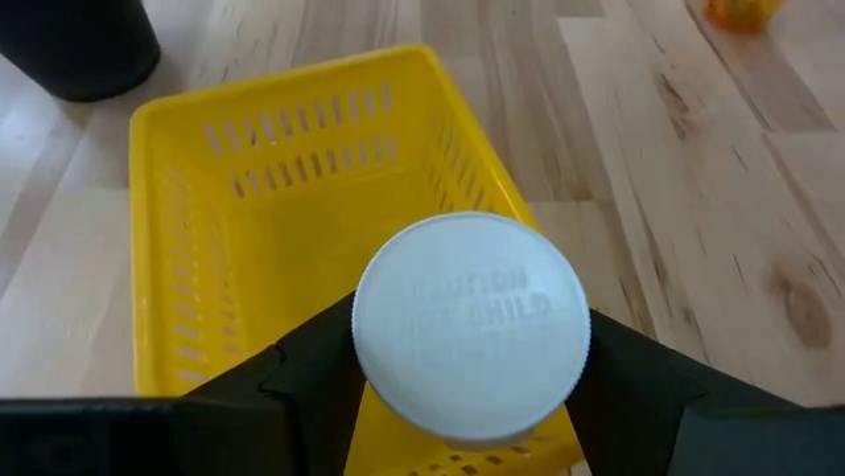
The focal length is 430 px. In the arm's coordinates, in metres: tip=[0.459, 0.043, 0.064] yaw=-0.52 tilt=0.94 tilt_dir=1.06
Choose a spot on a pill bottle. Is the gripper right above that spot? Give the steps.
Pill bottle: pixel (472, 343)
Spot straight below the gripper: (465, 316)
Offset right in the picture: about -0.001 m
Offset up in the picture: about -0.018 m
Picture right, in the arm's axes = (cos(yaw), sin(yaw)) = (cos(-0.52), sin(-0.52)) = (0.868, -0.497)
Picture up, in the arm's axes = (-sin(yaw), cos(yaw)) = (0.497, 0.868)
Move = offset right * picture right + offset up * picture up = -0.001 * (0.868, -0.497) + (-0.018) * (0.497, 0.868) = (-0.010, -0.015) m
New position = tip + move = (0.459, 0.043) + (-0.010, -0.015) = (0.449, 0.028) m
Distance to move = sqrt((-0.010)^2 + (-0.015)^2) = 0.018 m
Lined up (within 0.02 m)? 0.018 < 0.02, so yes
